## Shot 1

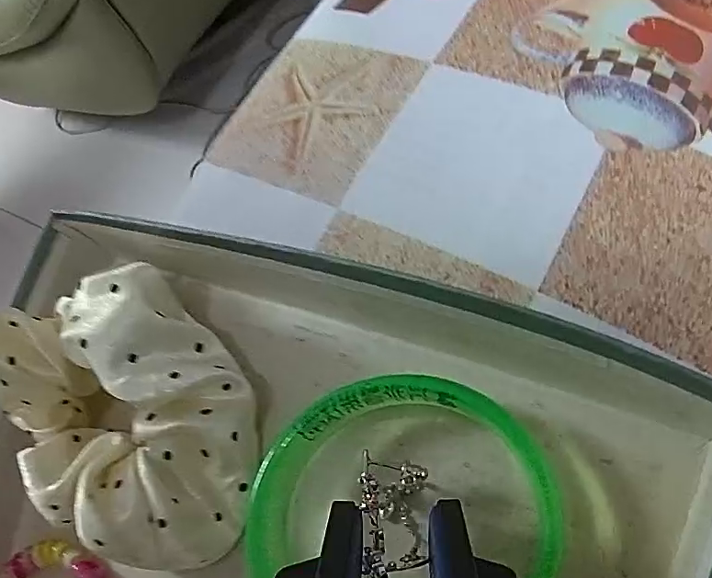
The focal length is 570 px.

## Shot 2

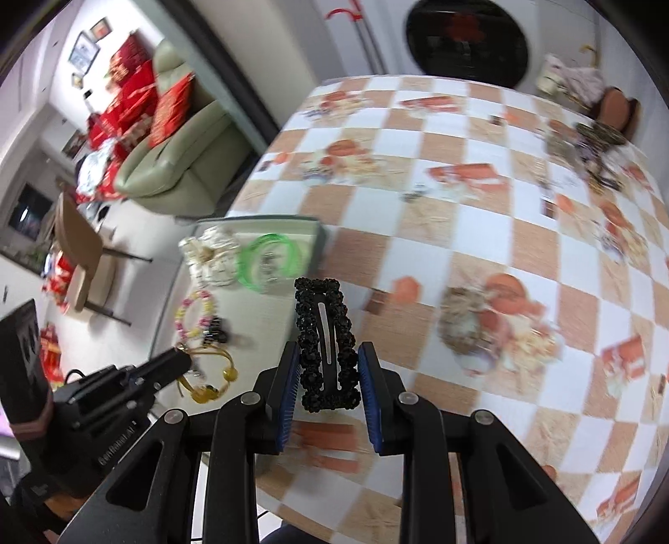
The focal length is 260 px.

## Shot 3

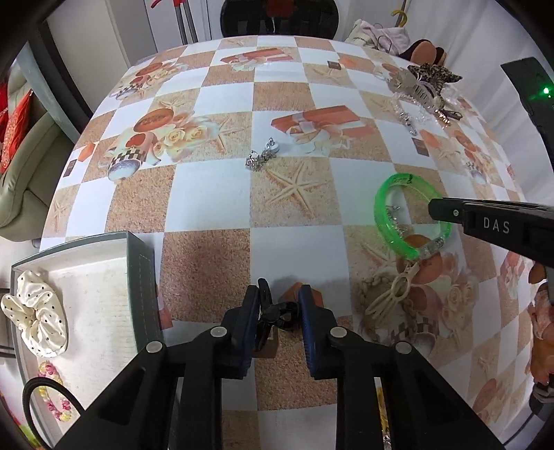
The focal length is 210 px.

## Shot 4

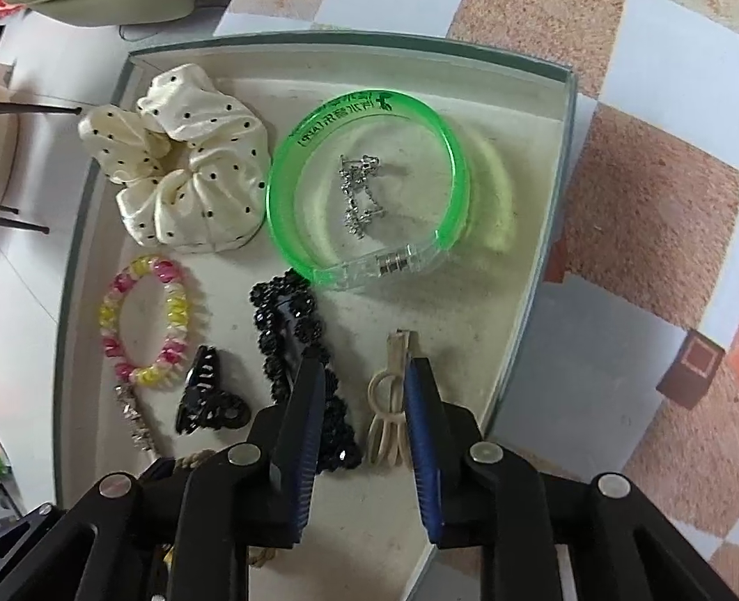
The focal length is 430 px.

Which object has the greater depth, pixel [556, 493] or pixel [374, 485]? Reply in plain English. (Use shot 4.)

Pixel [374, 485], it's more distant.

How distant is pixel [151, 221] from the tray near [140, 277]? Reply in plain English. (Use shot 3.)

It's about 5.4 centimeters.

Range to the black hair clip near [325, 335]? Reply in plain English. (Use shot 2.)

Its depth is about 12.7 centimeters.

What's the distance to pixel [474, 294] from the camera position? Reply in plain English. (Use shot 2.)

22.3 centimeters from the camera.

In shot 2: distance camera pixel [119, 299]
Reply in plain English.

Approximately 145.0 centimeters.

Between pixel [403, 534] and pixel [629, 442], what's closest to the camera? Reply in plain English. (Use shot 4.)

Pixel [629, 442] sits closer.

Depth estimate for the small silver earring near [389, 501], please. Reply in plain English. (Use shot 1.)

Approximately 13.1 centimeters.

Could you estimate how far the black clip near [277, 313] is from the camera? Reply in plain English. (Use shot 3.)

Roughly 11.3 centimeters from the viewpoint.

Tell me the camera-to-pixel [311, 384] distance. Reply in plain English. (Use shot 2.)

It's roughly 11.3 centimeters from the lens.

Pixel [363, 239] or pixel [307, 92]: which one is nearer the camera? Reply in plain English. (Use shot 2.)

Pixel [363, 239] is closest.

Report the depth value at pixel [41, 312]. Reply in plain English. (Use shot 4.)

It's about 123.6 centimeters away.

